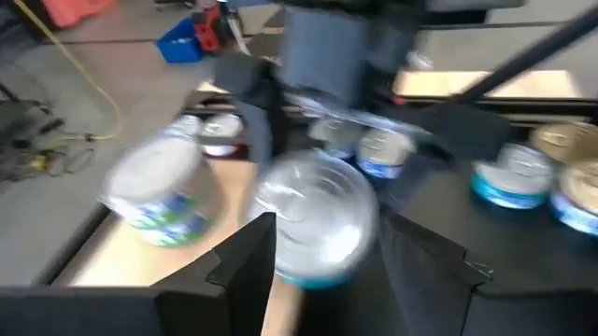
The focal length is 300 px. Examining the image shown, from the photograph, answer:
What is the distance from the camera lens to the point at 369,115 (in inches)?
7.36

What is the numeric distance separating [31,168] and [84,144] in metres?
0.39

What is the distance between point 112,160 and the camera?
2014 millimetres

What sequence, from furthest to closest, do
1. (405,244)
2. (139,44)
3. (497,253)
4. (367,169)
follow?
1. (139,44)
2. (367,169)
3. (497,253)
4. (405,244)

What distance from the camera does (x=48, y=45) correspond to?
3.67 meters

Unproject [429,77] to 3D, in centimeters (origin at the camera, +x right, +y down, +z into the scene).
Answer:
(25.0, -18.4, 59.0)

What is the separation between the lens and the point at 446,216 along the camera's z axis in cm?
39.3

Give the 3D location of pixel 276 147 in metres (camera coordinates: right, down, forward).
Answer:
(-0.018, -0.017, 0.217)

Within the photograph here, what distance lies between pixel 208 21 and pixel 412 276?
2.83m

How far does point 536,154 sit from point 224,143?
473 millimetres

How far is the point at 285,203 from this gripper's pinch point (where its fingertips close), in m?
0.08

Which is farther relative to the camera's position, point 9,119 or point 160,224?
point 9,119

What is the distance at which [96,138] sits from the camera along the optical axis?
87.36 inches

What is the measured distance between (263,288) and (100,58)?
13.143 ft

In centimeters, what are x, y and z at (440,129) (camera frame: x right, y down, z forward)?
(7.2, -2.1, 15.6)

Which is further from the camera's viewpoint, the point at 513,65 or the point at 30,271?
the point at 30,271

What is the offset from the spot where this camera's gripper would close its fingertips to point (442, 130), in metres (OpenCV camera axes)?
(0.062, -0.040, 0.045)

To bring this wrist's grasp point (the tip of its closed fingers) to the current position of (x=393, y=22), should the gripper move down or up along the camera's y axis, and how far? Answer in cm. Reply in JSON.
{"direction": "up", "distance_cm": 7.6}

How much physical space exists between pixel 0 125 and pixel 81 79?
773mm

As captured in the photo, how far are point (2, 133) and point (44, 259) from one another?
1583 millimetres

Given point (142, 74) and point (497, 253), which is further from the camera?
point (142, 74)

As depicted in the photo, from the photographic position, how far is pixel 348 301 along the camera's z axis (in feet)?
1.14

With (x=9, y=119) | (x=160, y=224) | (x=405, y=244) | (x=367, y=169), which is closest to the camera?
(x=405, y=244)

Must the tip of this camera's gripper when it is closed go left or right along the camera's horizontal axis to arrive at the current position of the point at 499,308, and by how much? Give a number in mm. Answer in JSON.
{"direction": "right", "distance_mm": 24}

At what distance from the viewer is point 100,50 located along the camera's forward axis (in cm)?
336.6

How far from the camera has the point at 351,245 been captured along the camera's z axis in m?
0.16

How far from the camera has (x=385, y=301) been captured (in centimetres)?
33.8
